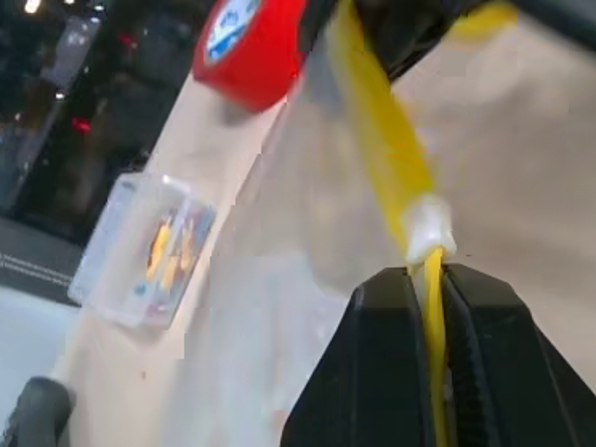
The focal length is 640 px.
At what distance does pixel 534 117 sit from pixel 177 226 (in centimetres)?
27.2

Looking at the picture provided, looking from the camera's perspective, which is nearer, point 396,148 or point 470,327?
point 470,327

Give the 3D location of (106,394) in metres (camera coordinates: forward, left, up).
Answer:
(0.480, 0.140, -0.128)

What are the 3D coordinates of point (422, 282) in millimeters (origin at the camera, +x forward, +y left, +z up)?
(88, -18, -9)

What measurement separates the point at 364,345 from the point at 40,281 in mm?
777

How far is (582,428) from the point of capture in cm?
6.1

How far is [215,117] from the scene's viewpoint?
0.526 m

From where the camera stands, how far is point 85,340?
0.572 m

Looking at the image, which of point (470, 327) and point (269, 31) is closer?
point (470, 327)

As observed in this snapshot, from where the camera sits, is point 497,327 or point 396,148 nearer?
point 497,327

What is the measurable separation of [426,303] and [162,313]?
37.0 cm

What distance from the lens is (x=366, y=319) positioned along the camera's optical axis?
7.5 cm

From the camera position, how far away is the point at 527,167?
220mm

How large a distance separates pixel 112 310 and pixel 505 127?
0.349 metres

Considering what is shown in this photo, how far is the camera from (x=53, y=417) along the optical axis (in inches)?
19.14

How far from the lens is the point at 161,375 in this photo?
1.358 ft

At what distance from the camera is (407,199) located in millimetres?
103
